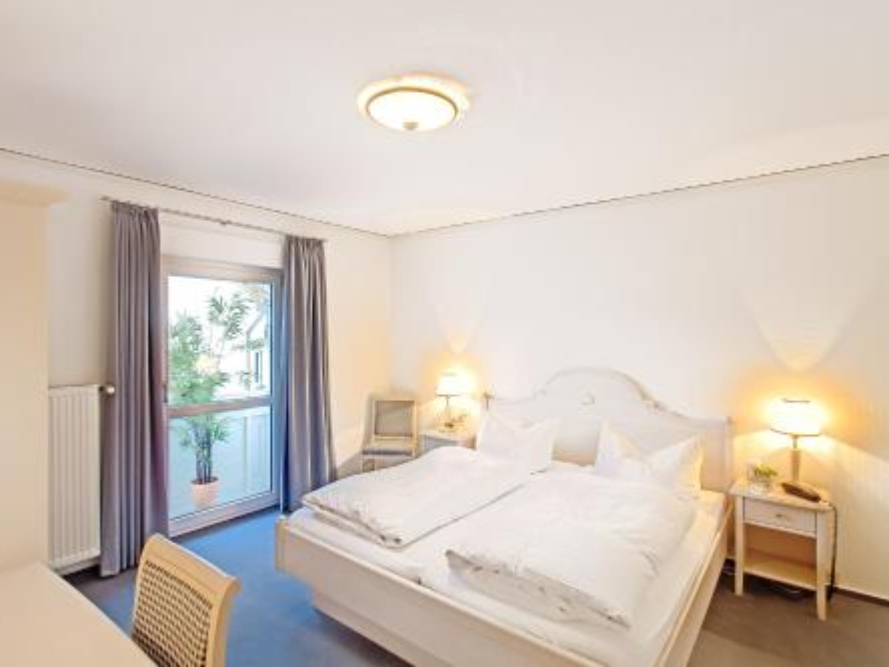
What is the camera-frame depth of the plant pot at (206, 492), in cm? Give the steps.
Edge pixels: (201, 480), (201, 508)
True size across the line of sight ≈ 21.8 cm
Size in pixels = 508 - 480 = 28 px
Focal length ≈ 520 px
Distance = focal length × true size / size in pixels = 520 × 21.8 / 28 = 404.9 cm
